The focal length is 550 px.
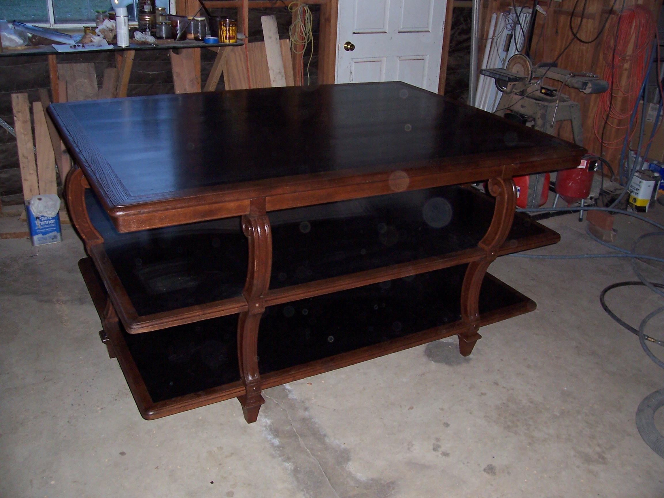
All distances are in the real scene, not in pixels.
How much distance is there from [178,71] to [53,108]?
1.55 metres

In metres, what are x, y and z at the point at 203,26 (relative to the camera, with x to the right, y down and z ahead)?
(-0.78, -1.34, 3.29)

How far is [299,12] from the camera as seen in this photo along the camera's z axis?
3781mm

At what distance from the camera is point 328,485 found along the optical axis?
175cm

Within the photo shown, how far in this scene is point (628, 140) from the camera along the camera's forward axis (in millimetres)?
4172

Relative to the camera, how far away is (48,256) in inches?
115

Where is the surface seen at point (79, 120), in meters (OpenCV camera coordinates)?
(-0.90, -0.46, 1.96)

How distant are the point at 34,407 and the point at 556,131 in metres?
4.37

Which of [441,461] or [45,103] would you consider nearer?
[441,461]

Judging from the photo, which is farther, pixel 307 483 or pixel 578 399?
pixel 578 399

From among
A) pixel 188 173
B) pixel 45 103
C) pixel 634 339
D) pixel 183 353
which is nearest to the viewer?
pixel 188 173

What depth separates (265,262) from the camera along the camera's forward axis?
1602mm

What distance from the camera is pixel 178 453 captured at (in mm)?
1839

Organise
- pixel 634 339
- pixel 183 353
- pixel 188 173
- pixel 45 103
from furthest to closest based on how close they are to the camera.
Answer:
pixel 45 103 > pixel 634 339 > pixel 183 353 > pixel 188 173

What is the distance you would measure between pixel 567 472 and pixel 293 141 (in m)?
1.47

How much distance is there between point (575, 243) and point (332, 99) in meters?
1.85

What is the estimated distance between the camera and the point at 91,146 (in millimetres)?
1732

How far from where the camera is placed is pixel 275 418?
78.9 inches

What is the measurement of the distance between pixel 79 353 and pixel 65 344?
9cm

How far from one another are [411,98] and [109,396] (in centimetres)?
185

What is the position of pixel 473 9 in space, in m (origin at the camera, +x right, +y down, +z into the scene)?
(1.16, -1.97, 4.48)

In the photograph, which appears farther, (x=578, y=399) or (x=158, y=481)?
(x=578, y=399)

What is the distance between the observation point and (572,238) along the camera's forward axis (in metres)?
3.43
